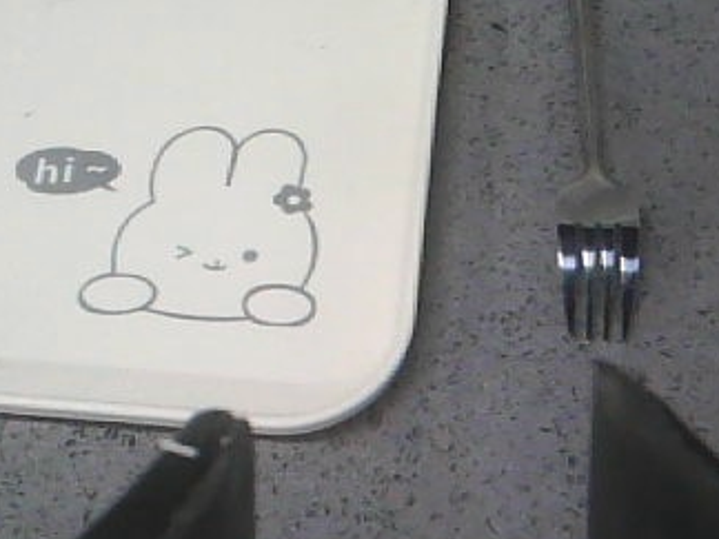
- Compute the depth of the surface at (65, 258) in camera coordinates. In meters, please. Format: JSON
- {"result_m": 0.32}
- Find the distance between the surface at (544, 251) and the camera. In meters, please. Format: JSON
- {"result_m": 0.32}
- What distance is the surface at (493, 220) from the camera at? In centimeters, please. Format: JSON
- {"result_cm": 33}
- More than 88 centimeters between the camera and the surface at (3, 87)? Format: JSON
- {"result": false}
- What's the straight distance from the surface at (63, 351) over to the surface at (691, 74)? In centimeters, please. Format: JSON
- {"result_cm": 21}
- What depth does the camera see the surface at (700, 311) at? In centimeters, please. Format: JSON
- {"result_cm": 31}
